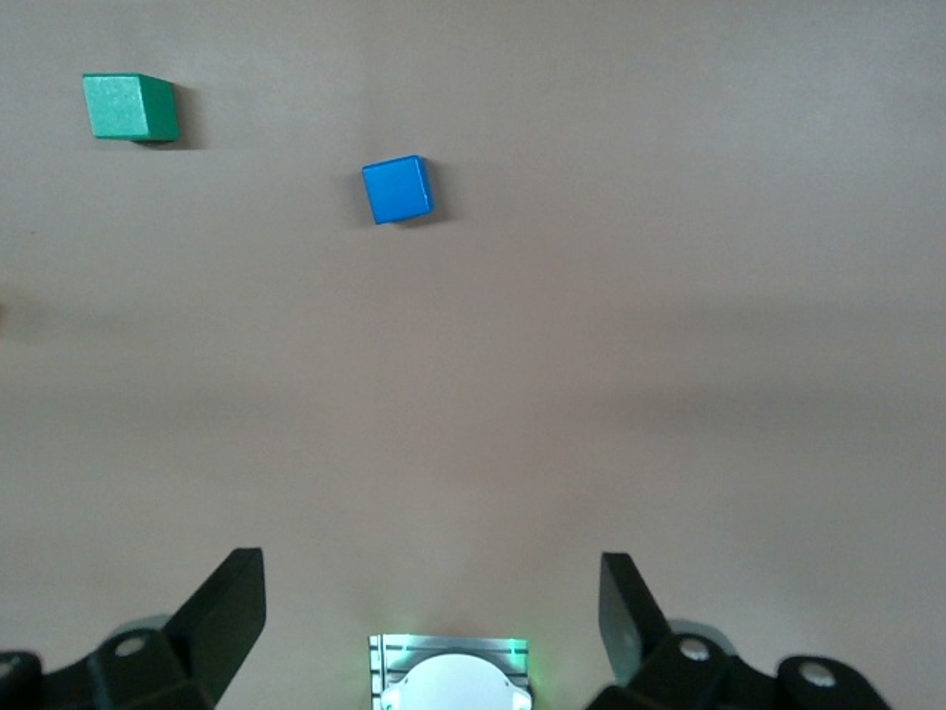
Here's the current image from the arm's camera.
[request] Relative to the claw's center line in the wrist camera, how far up or down is the blue block at (395, 184)?
A) down by 0.169 m
B) up by 0.169 m
[reply] B)
[request] Determine whether the blue block at (395, 184) is positioned to the right of the gripper in the frame.
A) No
B) Yes
[reply] A)
[request] If the hand keeps moving straight where it points, how far until the fingertips are level with the blue block at (395, 184)?
A) 0.348 m
B) 0.660 m
[reply] A)
